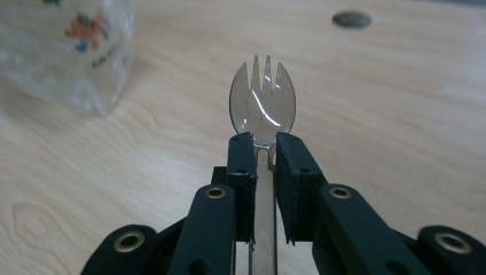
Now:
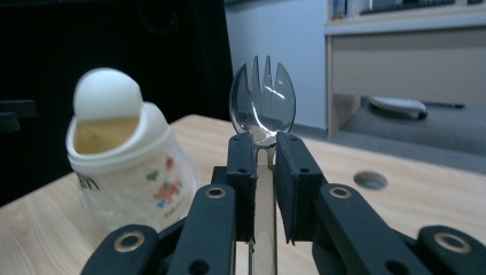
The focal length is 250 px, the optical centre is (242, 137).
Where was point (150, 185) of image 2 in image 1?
[51, 11]
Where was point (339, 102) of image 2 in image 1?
out of view
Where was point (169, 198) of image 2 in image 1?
[92, 41]
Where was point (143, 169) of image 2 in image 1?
out of view
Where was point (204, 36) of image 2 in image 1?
out of view
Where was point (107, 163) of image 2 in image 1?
out of view
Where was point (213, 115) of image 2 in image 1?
out of view
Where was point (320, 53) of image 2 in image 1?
out of view
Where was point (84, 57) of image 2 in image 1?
out of view
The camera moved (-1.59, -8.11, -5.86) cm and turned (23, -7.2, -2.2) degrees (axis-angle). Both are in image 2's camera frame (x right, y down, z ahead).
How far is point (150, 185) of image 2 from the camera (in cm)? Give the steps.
Same point in image 1: (51, 11)
Lens distortion: small
Corrected for the turn = (51, 11) rotated by (-23, 7.2, 2.2) degrees = (115, 120)
Disparity in y = 120 - 185 = -65 px
Pixels from centre = 120 - 137 = -17 px
Depth = (focal length * move down - pixels from centre * move ahead) / disparity = (250 * (-8.11) - (-17) * (-5.86)) / (-65) = (-2027.5 - 99.62) / (-65) = -2127.12 / (-65) = 32.7 cm
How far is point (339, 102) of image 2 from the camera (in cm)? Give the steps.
Same point in image 1: out of view, so can't triangulate
Depth: about 164.7 cm
